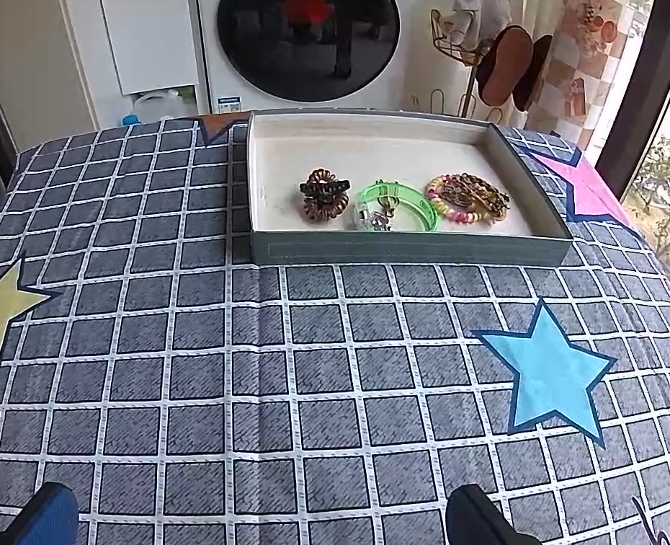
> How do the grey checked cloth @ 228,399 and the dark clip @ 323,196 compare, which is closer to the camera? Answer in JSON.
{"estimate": "grey checked cloth"}
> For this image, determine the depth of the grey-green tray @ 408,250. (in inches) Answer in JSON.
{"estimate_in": 14.3}
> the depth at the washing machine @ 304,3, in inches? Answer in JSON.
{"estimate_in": 41.5}
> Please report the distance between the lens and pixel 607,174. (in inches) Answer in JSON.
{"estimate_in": 42.5}
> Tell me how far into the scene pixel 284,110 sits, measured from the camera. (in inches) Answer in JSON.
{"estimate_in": 18.9}
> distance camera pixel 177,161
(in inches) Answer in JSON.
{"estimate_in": 18.2}
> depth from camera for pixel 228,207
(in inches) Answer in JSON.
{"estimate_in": 16.0}
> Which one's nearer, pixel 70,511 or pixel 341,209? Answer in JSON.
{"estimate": "pixel 70,511"}
